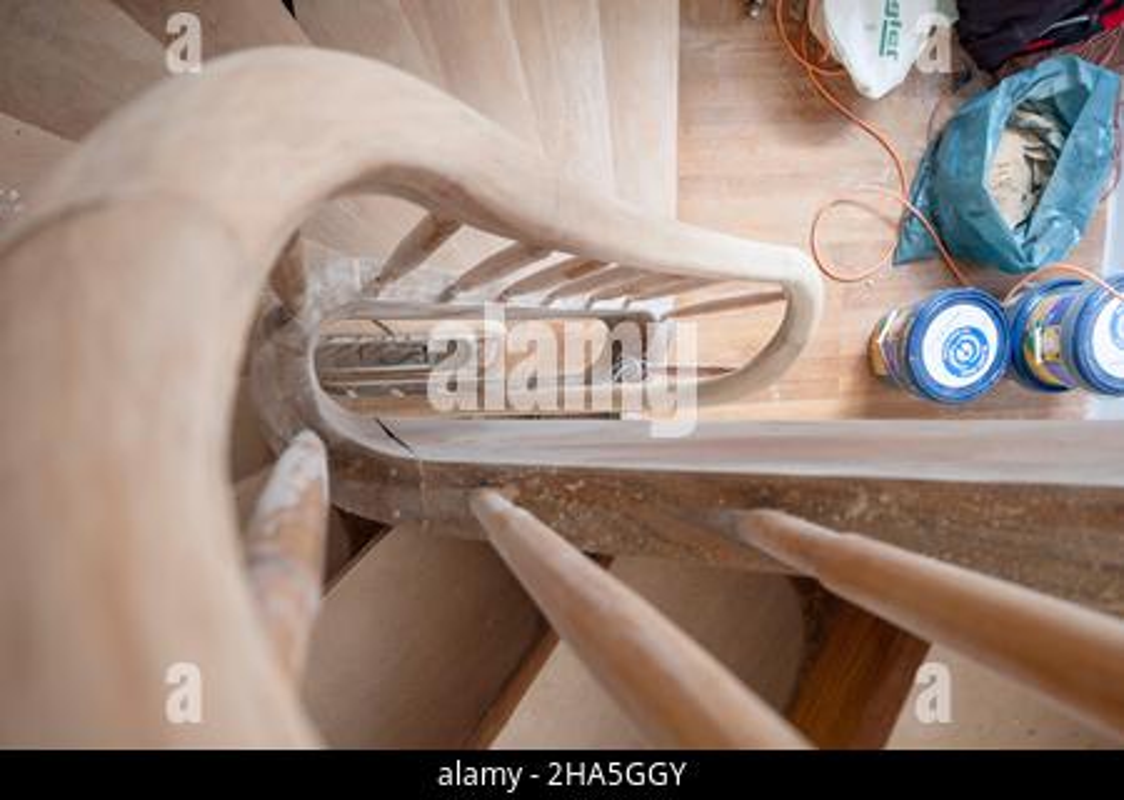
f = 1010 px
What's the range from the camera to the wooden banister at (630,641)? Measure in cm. 73.7 cm
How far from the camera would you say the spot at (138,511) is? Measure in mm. 566 mm
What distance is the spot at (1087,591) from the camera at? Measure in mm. 895 mm
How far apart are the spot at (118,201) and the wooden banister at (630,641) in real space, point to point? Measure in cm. 45.3 cm
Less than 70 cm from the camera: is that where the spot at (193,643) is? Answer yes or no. yes
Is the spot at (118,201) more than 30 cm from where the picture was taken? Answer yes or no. yes
